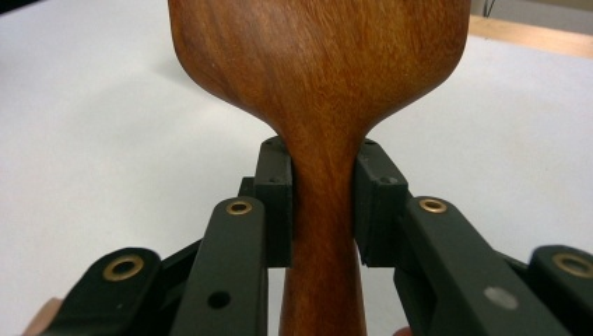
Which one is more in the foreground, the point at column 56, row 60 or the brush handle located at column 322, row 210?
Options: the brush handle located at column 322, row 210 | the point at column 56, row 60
the brush handle located at column 322, row 210
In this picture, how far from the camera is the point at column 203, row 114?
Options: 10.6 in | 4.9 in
10.6 in
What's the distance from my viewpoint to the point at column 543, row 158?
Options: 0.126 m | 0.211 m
0.211 m
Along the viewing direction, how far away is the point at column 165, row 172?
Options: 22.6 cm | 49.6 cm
22.6 cm
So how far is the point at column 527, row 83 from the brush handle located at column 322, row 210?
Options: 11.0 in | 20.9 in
11.0 in
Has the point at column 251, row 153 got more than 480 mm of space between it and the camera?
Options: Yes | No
No
